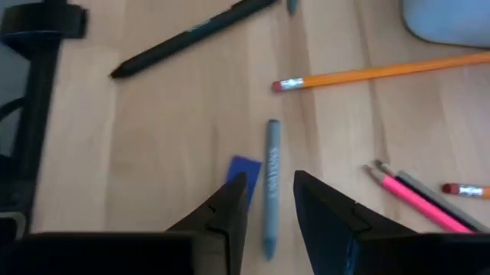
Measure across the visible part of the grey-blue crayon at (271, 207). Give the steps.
Actual span ≈ 8.8 cm
Endpoints: (270, 259), (273, 120)
Apparent span = sqrt((273 - 270)^2 + (259 - 120)^2) = 139 px
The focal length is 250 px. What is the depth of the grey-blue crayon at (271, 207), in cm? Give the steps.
Distance from the camera = focal length * actual span / apparent span = 250 * 8.8 / 139 = 15.8 cm
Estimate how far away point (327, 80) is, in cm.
17.9
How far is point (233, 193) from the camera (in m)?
0.081
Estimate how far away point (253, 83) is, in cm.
17.9
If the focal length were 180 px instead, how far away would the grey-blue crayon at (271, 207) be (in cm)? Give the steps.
Distance from the camera = focal length * actual span / apparent span = 180 * 8.8 / 139 = 11.4 cm
